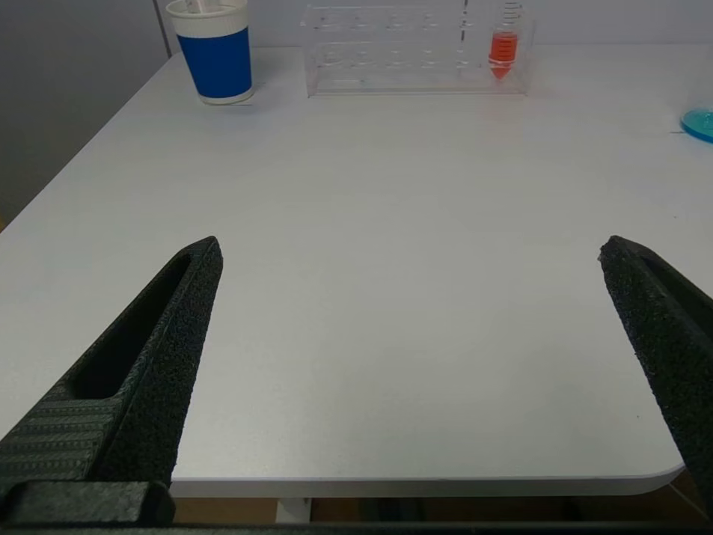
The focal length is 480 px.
Between the spot at pixel column 69, row 204 and the spot at pixel column 215, row 57, the object deeper in the scene is the spot at pixel column 215, row 57.
The distance separating the spot at pixel column 215, row 57 and the spot at pixel column 277, row 282 is roughly 0.295 m.
Measured from the camera, the spot at pixel column 301, row 273 is 0.314 m away.
Between the spot at pixel column 552, row 167 and the spot at pixel column 621, row 247, the one that comes first in depth is the spot at pixel column 621, row 247.
The picture puts the spot at pixel column 577, row 414 at a depth of 0.229 m.
The spot at pixel column 277, row 282 has a depth from the camera of 0.309 m.
The vector from the spot at pixel column 301, row 273 to the spot at pixel column 577, row 414 has a length of 0.179 m.
